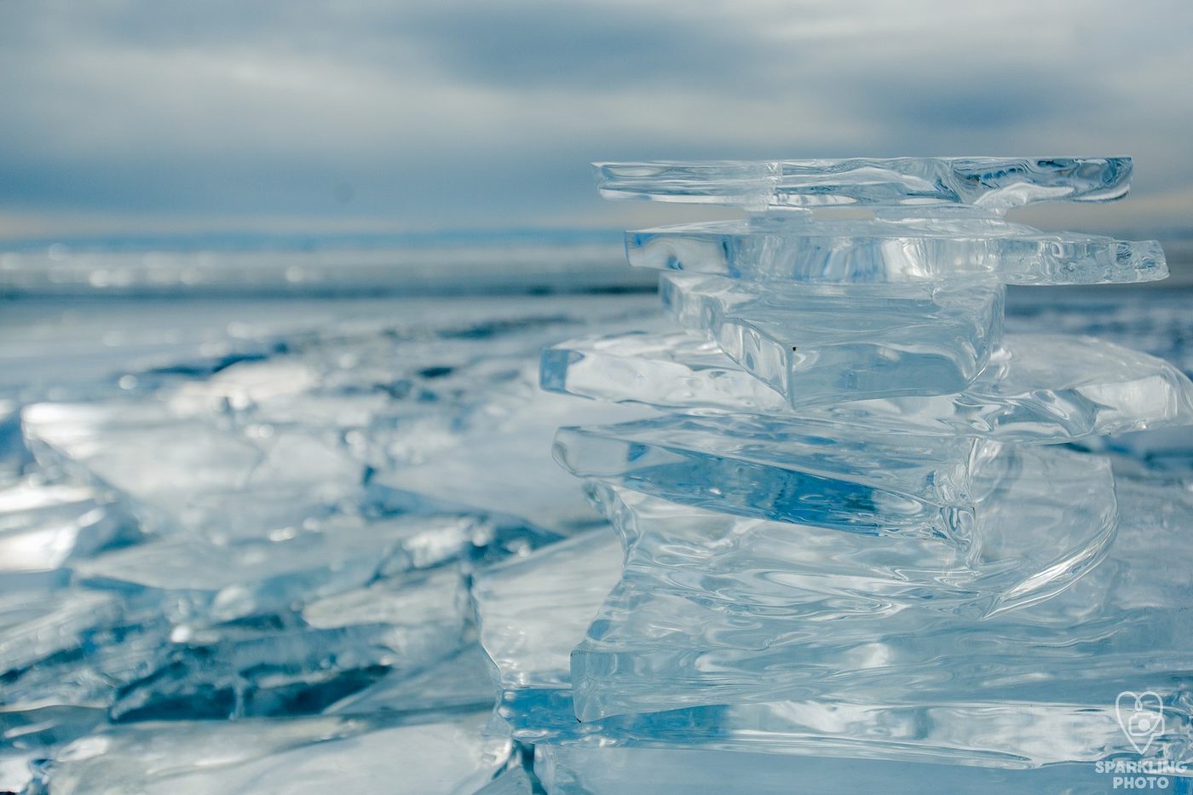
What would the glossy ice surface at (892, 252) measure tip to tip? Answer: Approximately 28.0 cm.
